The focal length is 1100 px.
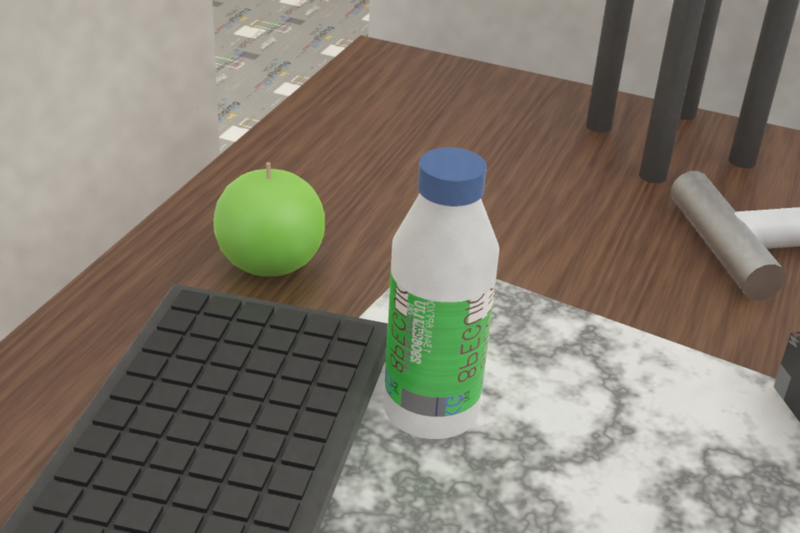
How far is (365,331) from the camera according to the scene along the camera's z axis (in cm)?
59.5

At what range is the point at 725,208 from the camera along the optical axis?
701 millimetres

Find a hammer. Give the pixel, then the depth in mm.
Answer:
(738, 234), 677 mm

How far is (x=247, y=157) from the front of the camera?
2.550 feet

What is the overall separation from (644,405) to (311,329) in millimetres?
181

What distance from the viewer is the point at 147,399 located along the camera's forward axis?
54.7 centimetres

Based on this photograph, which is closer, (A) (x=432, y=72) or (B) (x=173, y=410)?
(B) (x=173, y=410)

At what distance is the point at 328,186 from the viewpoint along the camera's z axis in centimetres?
75.0

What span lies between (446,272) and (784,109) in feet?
1.682

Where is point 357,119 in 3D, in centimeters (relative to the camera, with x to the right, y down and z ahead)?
(-3.2, -11.1, 83.3)

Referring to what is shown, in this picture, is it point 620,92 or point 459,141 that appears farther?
point 620,92

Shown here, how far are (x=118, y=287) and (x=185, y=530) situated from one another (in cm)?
21.0

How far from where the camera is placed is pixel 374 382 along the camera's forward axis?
577 mm

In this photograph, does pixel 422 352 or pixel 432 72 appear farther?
pixel 432 72

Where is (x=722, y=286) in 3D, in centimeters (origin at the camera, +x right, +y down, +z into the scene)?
(19.8, 1.2, 67.7)

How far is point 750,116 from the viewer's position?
778 mm

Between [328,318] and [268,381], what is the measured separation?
6.1cm

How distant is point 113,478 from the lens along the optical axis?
0.498 meters
